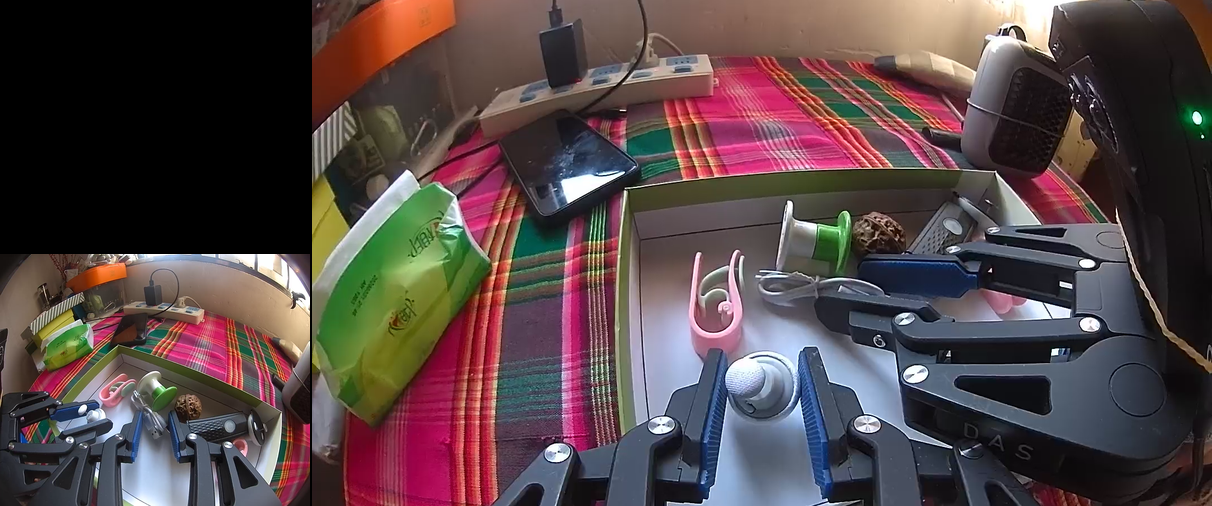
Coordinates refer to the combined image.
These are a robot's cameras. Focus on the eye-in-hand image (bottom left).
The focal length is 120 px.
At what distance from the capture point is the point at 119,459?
0.064 meters

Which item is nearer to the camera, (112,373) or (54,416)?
(54,416)

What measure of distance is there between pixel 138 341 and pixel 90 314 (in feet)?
1.148

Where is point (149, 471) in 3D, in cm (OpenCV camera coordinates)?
(-0.5, 8.7, 9.5)

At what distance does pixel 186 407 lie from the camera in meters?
0.111

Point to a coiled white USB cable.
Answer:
(149, 416)

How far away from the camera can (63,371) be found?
0.203 m

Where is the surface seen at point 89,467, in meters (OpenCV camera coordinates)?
(-0.040, 0.052, 0.052)

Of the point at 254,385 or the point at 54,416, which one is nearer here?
the point at 54,416

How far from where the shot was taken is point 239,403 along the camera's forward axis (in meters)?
0.112

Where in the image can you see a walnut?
(187,405)

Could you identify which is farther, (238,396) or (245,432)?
(238,396)

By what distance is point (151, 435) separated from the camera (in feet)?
0.388

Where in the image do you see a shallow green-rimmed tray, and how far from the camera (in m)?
(174, 368), 0.138 m

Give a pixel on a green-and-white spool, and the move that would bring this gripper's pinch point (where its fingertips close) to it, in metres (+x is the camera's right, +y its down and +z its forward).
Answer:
(157, 387), offset (0.002, -0.033, -0.006)

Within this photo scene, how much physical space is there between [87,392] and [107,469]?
0.123m

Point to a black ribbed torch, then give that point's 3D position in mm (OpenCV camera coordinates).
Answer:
(215, 426), at (57, 39, 95)

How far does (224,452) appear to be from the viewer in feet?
0.190

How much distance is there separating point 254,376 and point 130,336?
249 millimetres

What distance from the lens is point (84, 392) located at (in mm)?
141

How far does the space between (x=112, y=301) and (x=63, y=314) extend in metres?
0.219

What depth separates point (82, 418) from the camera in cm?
13.4
